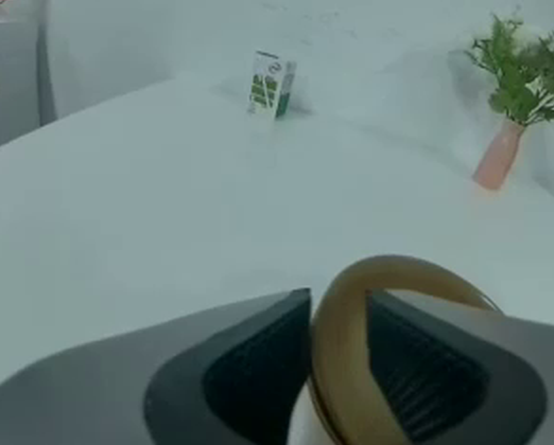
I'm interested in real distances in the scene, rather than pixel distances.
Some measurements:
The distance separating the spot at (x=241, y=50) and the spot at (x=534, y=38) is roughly 54.4 cm.
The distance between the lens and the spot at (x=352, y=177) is 37.0 cm.
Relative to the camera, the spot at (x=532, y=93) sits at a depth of 30.9 cm.
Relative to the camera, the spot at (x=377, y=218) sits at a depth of 30.6 cm.
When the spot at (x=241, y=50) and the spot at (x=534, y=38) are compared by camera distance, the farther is the spot at (x=241, y=50).
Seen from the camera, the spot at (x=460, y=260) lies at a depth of 26.8 cm.
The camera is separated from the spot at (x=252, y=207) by 28.6 cm.
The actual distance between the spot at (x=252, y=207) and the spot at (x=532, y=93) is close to 46.5 cm.
